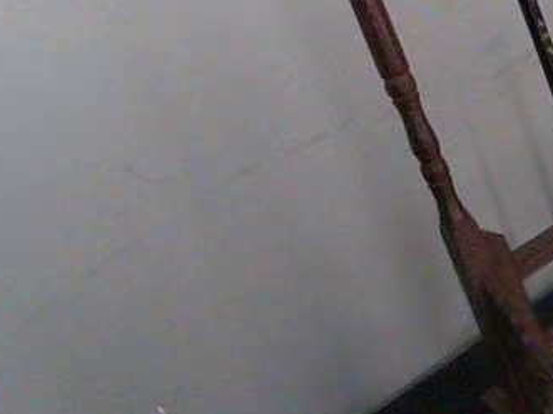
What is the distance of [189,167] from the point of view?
382 mm

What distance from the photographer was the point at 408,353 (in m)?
0.447

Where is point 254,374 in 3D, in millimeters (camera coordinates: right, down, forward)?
(-12, 102, 428)

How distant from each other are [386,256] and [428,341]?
0.071 meters

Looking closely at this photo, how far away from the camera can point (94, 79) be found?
35.9cm

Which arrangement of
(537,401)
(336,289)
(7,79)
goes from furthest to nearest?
(336,289)
(7,79)
(537,401)

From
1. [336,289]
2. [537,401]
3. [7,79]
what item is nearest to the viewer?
[537,401]

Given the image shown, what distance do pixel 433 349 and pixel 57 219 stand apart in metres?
0.251

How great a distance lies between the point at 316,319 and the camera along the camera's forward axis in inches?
16.76

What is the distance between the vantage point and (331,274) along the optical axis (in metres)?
0.419

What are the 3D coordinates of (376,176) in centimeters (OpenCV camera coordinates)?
(6.3, -1.9, 40.8)

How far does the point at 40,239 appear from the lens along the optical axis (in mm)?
378

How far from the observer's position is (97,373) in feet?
1.334

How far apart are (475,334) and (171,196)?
0.226m

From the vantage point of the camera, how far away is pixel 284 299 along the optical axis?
41.7 cm

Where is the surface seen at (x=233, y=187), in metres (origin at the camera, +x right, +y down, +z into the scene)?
(-0.024, -0.012, 0.391)

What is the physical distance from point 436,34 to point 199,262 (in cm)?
19.7

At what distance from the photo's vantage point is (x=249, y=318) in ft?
1.363

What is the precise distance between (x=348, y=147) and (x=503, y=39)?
12.4cm

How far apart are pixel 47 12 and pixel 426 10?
0.691 ft

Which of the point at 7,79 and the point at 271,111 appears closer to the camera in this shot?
the point at 7,79

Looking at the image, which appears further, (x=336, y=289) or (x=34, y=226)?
(x=336, y=289)
